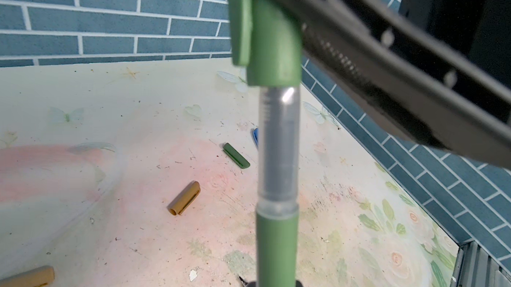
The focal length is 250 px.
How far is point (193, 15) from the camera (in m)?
0.52
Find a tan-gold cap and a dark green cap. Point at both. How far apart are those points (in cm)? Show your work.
Tan-gold cap: pixel (183, 197), depth ~ 35.7 cm
Dark green cap: pixel (236, 156), depth ~ 45.2 cm
Offset across the image ~ 8.0 cm
Depth offset = 45.2 - 35.7 = 9.5 cm
Total distance = sqrt(offset across the image**2 + depth offset**2) = sqrt(8.0**2 + 9.5**2) = 12.4 cm
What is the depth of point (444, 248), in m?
0.57
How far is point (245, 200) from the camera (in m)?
0.41
